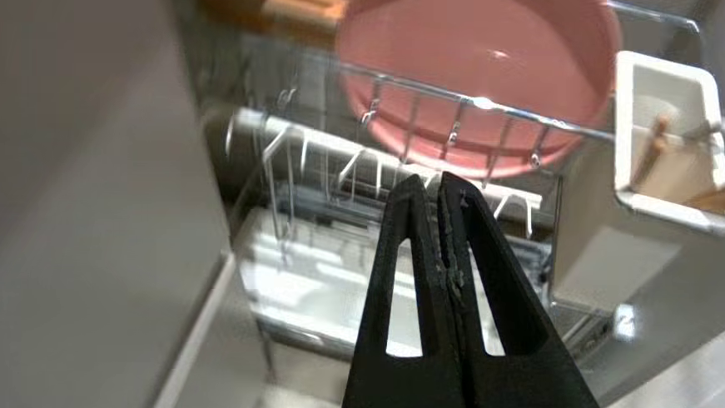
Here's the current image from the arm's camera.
| point (245, 106) distance to camera | 50.1 centimeters. |
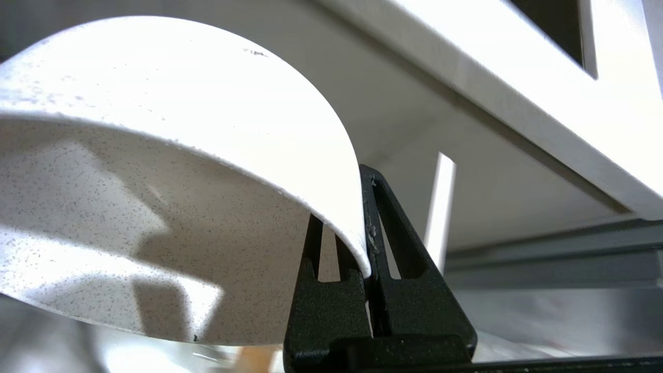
| point (632, 21) distance to camera | 46.3 centimeters. |
